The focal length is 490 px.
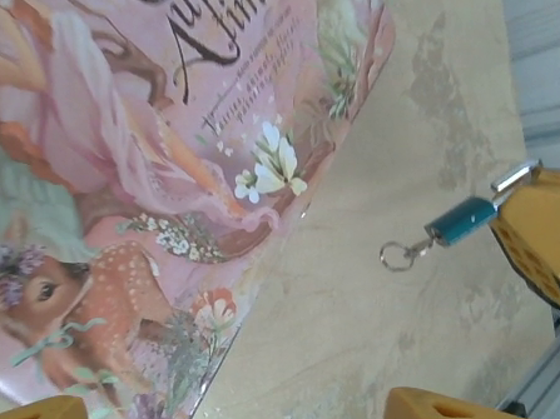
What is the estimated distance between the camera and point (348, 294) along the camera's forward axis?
35.9 centimetres

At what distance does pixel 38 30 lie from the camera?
135 mm

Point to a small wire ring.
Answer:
[402, 253]

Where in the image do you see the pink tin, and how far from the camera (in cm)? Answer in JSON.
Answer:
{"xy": [83, 125], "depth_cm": 14.2}

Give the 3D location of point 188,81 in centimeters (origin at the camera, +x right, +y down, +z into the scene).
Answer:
(-3.2, -4.5, 17.3)

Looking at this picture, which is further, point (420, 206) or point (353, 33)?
point (420, 206)

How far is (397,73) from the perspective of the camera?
1.422 feet

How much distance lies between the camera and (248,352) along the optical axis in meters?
0.29

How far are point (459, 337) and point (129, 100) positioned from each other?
0.41 metres

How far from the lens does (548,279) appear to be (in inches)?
8.88

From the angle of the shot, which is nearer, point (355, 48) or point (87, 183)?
point (87, 183)

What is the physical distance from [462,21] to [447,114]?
11.2cm

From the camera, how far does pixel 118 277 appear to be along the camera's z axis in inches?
5.73

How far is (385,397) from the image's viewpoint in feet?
1.24

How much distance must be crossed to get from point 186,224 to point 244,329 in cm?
13.9

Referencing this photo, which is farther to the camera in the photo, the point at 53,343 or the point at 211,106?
the point at 211,106

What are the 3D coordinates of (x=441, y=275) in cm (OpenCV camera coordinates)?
(14.5, 6.0, 45.5)

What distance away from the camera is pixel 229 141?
18.3cm

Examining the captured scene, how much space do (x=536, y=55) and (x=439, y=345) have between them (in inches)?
16.65
